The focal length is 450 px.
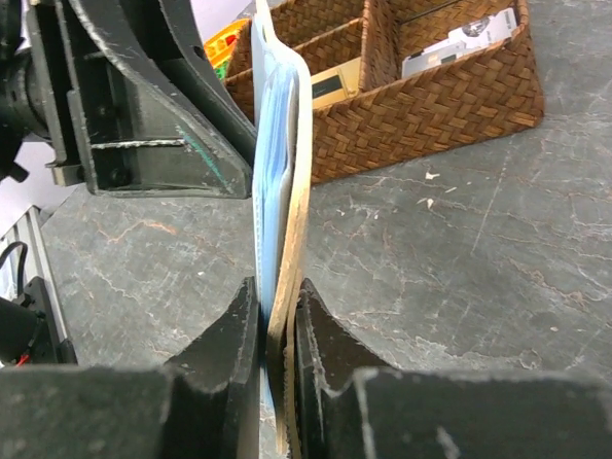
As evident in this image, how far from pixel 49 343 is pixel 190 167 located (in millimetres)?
398

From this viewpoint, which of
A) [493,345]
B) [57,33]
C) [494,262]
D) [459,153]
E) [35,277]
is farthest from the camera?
[35,277]

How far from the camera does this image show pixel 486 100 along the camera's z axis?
30.9cm

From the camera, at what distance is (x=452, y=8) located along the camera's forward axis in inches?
17.20

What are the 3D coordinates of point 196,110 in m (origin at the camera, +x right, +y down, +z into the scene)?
(-0.046, -0.050, 0.186)

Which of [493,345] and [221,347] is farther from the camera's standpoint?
[493,345]

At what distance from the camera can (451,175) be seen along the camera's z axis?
1.113 feet

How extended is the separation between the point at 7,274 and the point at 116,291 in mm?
277

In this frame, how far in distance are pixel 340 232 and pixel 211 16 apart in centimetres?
56.9

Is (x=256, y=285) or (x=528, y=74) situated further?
(x=528, y=74)

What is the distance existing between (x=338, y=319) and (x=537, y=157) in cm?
17.6

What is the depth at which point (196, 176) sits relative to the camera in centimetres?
18.9

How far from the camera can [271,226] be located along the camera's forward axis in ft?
0.339

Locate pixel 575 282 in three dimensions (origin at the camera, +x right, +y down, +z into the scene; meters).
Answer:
(0.153, 0.030, 0.258)

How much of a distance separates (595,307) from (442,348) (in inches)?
3.31

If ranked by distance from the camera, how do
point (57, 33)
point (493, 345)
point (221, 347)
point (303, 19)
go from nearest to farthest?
1. point (221, 347)
2. point (57, 33)
3. point (493, 345)
4. point (303, 19)

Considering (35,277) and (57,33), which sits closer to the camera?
(57,33)

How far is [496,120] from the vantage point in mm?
322

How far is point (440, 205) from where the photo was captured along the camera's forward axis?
0.330 metres

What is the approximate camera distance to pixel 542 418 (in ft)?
0.106

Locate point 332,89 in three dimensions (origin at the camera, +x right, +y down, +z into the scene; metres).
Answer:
(0.024, -0.129, 0.411)

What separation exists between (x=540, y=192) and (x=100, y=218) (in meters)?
0.517

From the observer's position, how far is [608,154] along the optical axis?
0.946 feet
